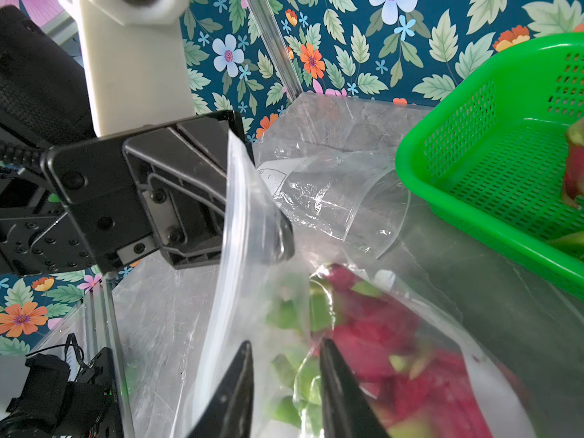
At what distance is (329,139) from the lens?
546 mm

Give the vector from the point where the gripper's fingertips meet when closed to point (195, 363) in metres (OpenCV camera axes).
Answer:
(-0.149, 0.165, 0.291)

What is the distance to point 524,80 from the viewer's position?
0.344m

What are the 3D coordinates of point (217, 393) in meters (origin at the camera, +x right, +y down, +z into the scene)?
(-0.021, 0.045, 0.068)

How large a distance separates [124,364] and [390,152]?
61.4cm

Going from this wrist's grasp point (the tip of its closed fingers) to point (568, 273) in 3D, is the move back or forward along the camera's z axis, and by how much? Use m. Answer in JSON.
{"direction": "forward", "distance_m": 0.099}

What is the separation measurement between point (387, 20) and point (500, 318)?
1.503 feet

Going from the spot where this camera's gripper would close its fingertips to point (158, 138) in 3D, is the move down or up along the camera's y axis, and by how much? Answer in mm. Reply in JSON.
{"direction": "up", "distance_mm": 81}

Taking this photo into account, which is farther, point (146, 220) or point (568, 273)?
point (568, 273)

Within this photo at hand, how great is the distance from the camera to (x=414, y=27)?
0.417m

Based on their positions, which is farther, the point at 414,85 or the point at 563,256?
the point at 414,85

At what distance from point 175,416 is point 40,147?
38.2cm

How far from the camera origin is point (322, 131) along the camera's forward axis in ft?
1.876

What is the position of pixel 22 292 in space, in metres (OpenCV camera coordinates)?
(-0.634, 0.161, 0.545)

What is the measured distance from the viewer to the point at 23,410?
1.000 ft

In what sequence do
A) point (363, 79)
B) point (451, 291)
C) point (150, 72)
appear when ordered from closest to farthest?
1. point (150, 72)
2. point (451, 291)
3. point (363, 79)

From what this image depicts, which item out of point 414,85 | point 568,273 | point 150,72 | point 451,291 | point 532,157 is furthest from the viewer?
point 414,85

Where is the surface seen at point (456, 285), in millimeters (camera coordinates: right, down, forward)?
(194, 74, 303)

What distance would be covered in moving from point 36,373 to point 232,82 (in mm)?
661

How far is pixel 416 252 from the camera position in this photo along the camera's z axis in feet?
1.118

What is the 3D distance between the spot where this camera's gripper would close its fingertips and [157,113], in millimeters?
117

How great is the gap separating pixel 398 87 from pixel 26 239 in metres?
0.601

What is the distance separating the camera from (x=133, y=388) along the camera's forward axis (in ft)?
1.344

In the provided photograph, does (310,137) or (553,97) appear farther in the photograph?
(310,137)

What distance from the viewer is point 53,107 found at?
0.416 ft

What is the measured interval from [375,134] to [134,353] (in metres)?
0.609

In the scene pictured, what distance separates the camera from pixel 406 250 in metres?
0.348
